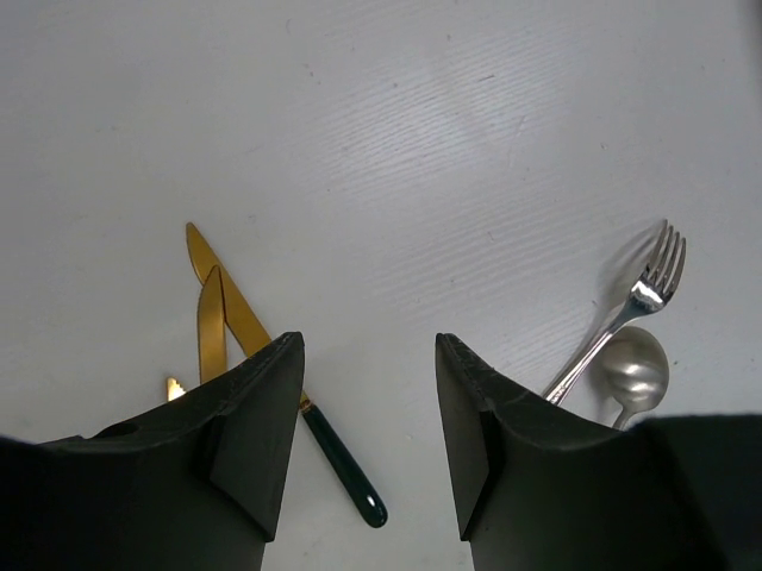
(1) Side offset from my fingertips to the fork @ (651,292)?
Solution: Right 16.9 cm
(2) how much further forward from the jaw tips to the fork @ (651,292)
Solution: Roughly 9.5 cm
